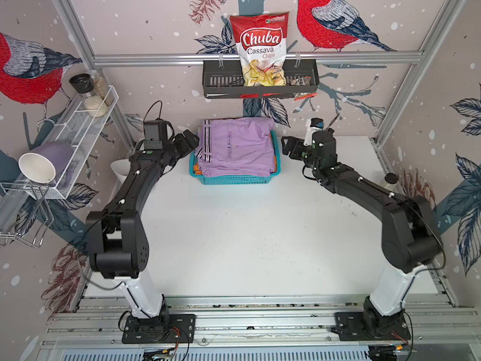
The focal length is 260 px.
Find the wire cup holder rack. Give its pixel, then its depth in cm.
(8, 212), 59.2 cm
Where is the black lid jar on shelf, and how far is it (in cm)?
(84, 83), 79.2 cm
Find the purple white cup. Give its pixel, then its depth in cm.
(46, 163), 61.7 cm
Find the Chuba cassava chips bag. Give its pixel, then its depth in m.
(260, 37), 0.815 m
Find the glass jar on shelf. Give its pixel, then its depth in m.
(100, 84), 0.865 m
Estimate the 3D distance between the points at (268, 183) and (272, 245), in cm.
25.8
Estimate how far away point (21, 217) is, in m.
0.678
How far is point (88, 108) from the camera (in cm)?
84.7
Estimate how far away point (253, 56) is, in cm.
84.4
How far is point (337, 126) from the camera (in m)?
1.244
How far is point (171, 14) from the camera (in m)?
0.862
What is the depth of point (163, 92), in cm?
109.2
